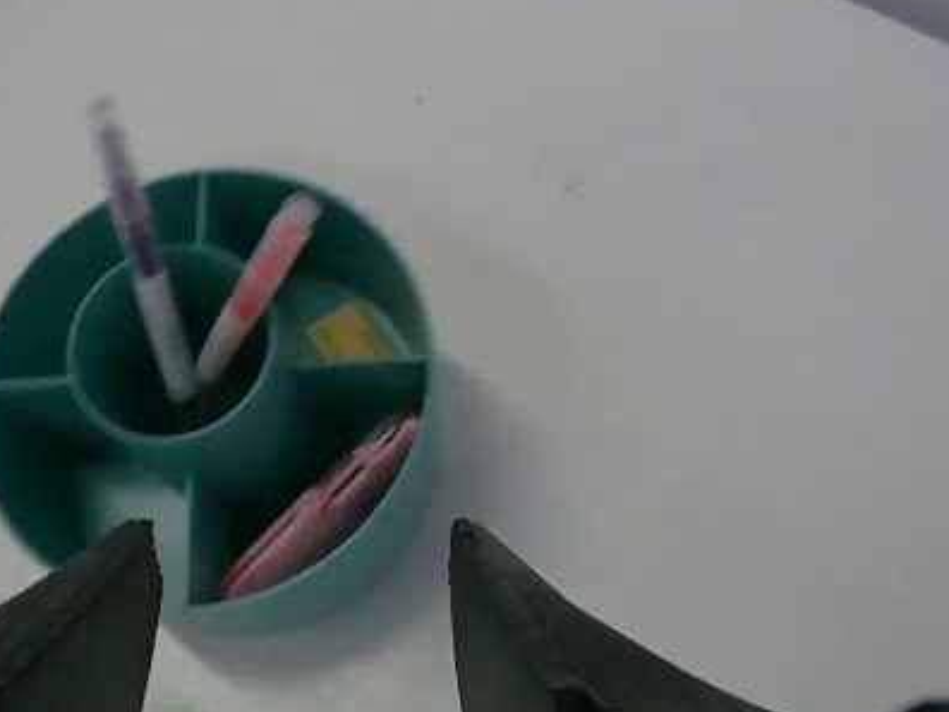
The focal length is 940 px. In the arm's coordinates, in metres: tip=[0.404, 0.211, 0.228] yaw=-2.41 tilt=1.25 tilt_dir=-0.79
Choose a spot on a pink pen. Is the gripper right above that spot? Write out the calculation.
Pink pen: pixel (286, 233)
Going straight down, the gripper lands at: (413, 689)
Error right in the picture ≈ -0.016 m
Error up in the picture ≈ 0.093 m
Picture right, in the arm's axes = (cos(yaw), sin(yaw)) = (cos(-2.41), sin(-2.41)) = (-0.744, -0.668)
Picture up, in the arm's axes = (-sin(yaw), cos(yaw)) = (0.668, -0.744)
Move = error right · picture right + error up · picture up = -0.016 · (-0.744, -0.668) + 0.093 · (0.668, -0.744) = (0.074, -0.059) m
New position = tip + move = (0.404, 0.211) + (0.074, -0.059) = (0.478, 0.152) m
Length of the move = √(0.074² + (-0.059)²) = 0.095 m
Lined up (within 0.02 m)? 0.095 ≥ 0.02, so no
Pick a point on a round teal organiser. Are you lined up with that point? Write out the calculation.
Round teal organiser: pixel (281, 420)
Going straight down, the gripper lands at: (413, 689)
Error right in the picture ≈ -0.030 m
Error up in the picture ≈ 0.068 m
Picture right, in the arm's axes = (cos(yaw), sin(yaw)) = (cos(-2.41), sin(-2.41)) = (-0.744, -0.668)
Picture up, in the arm's axes = (-sin(yaw), cos(yaw)) = (0.668, -0.744)
Move = error right · picture right + error up · picture up = -0.030 · (-0.744, -0.668) + 0.068 · (0.668, -0.744) = (0.068, -0.031) m
New position = tip + move = (0.404, 0.211) + (0.068, -0.031) = (0.472, 0.180) m
Length of the move = √(0.068² + (-0.031)²) = 0.075 m
Lined up (within 0.02 m)? 0.075 ≥ 0.02, so no
